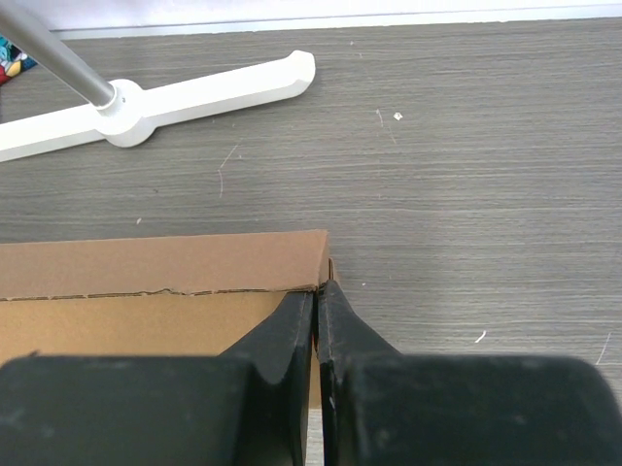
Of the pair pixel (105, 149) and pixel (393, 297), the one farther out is pixel (105, 149).
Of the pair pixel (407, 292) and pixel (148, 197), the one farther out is pixel (148, 197).
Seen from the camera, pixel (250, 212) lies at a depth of 15.1 inches.
